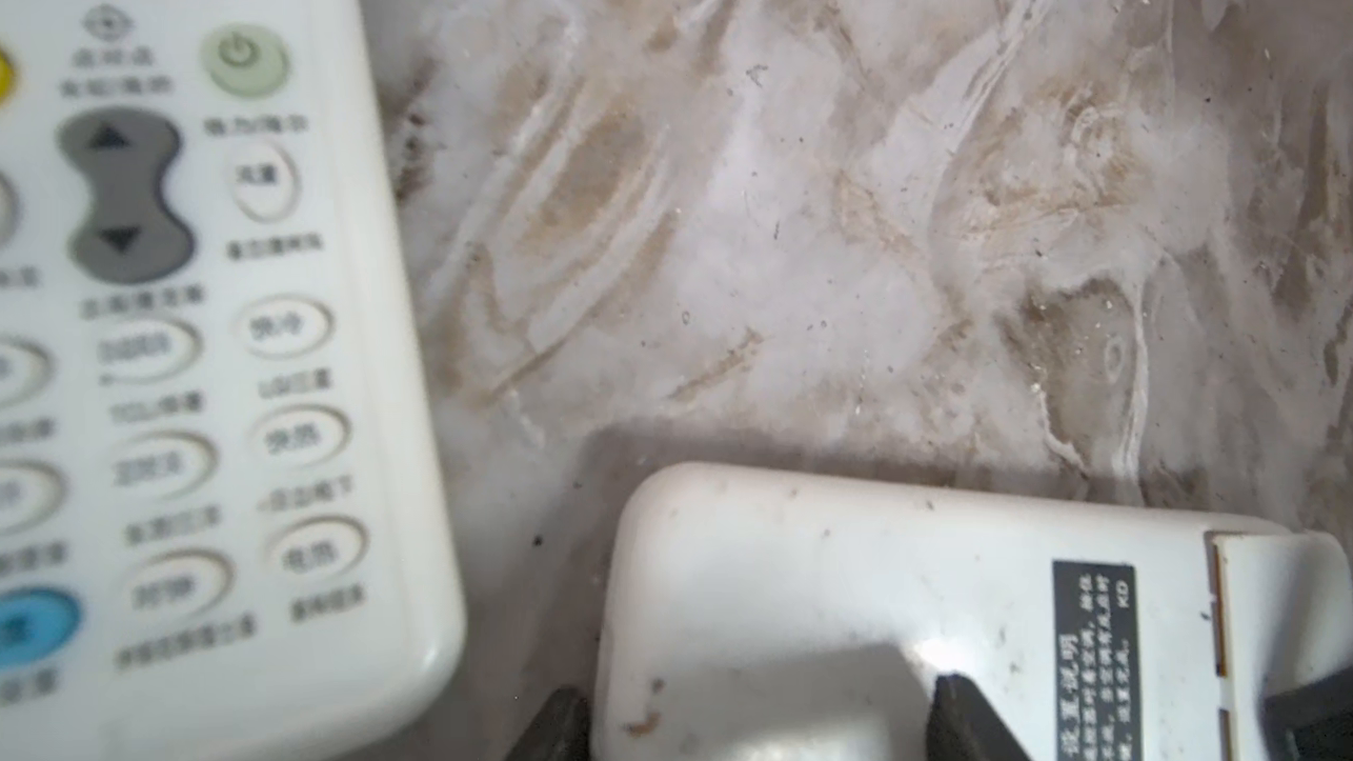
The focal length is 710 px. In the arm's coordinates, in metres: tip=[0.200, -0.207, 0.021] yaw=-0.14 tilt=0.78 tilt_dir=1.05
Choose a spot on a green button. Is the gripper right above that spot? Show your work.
Green button: at (241, 48)
Where the gripper would land: (751, 736)
Error right in the image ≈ -0.065 m
Error up in the image ≈ 0.075 m
Image right, in the arm's axes = (cos(yaw), sin(yaw)) = (cos(-0.14), sin(-0.14)) = (0.990, -0.140)
Image up, in the arm's axes = (-sin(yaw), cos(yaw)) = (0.140, 0.990)
Move = error right × image right + error up × image up = -0.065 × (0.990, -0.140) + 0.075 × (0.140, 0.990) = (-0.054, 0.083) m
Goal = tip + move = (0.200, -0.207) + (-0.054, 0.083) = (0.146, -0.124) m
Length of the move = √((-0.054)² + 0.083²) = 0.099 m
Lined up (within 0.02 m)? 0.099 ≥ 0.02, so no
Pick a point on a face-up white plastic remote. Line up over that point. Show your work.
Face-up white plastic remote: at (157, 562)
Where the gripper would land: (751, 736)
Error right in the image ≈ -0.066 m
Error up in the image ≈ 0.023 m
Image right, in the arm's axes = (cos(yaw), sin(yaw)) = (cos(-0.14), sin(-0.14)) = (0.990, -0.140)
Image up, in the arm's axes = (-sin(yaw), cos(yaw)) = (0.140, 0.990)
Move = error right × image right + error up × image up = -0.066 × (0.990, -0.140) + 0.023 × (0.140, 0.990) = (-0.062, 0.032) m
Goal = tip + move = (0.200, -0.207) + (-0.062, 0.032) = (0.138, -0.175) m
Length of the move = √((-0.062)² + 0.032²) = 0.070 m
Lined up before moving (within 0.02 m)? 0.070 ≥ 0.02, so no
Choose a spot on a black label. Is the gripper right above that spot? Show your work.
Black label: at (1097, 698)
Where the gripper would land: (751, 736)
Error right in the image ≈ 0.053 m
Error up in the image ≈ 0.000 m
Image right, in the arm's axes = (cos(yaw), sin(yaw)) = (cos(-0.14), sin(-0.14)) = (0.990, -0.140)
Image up, in the arm's axes = (-sin(yaw), cos(yaw)) = (0.140, 0.990)
Move = error right × image right + error up × image up = 0.053 × (0.990, -0.140) + 0.000 × (0.140, 0.990) = (0.052, -0.007) m
Goal = tip + move = (0.200, -0.207) + (0.052, -0.007) = (0.252, -0.214) m
Length of the move = √(0.052² + (-0.007)²) = 0.052 m
Lined up (within 0.02 m)? 0.052 ≥ 0.02, so no
